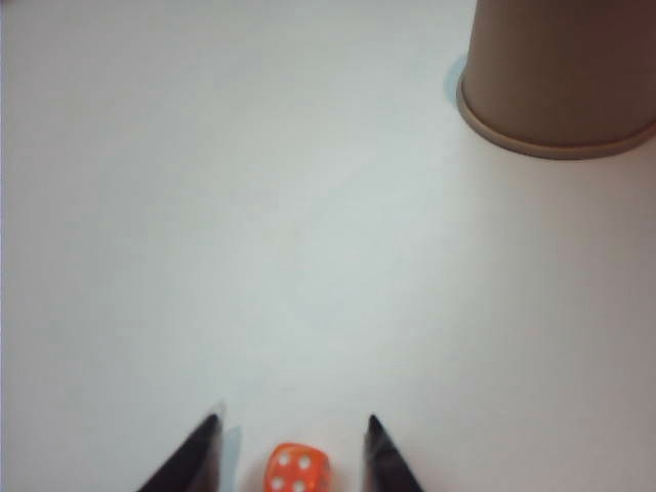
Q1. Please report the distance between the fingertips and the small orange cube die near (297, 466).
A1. 8 mm

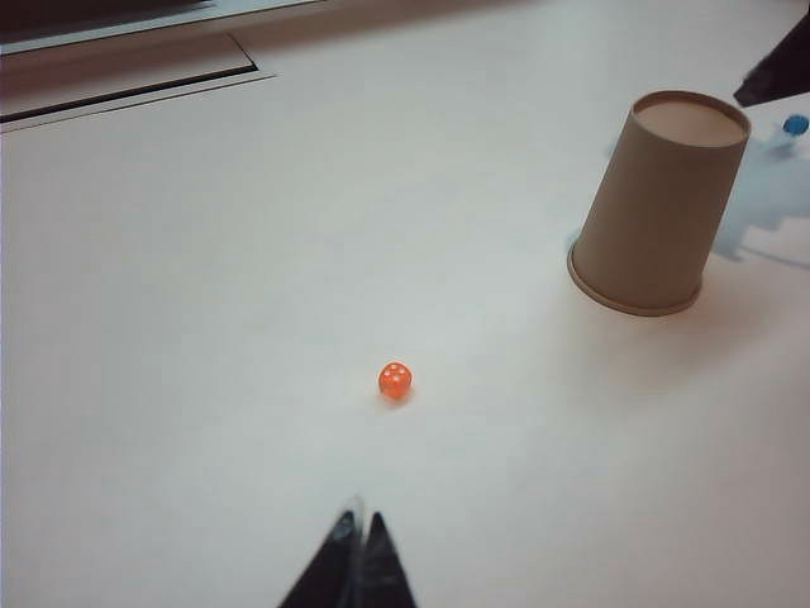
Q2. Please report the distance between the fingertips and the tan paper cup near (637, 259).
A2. 230 mm

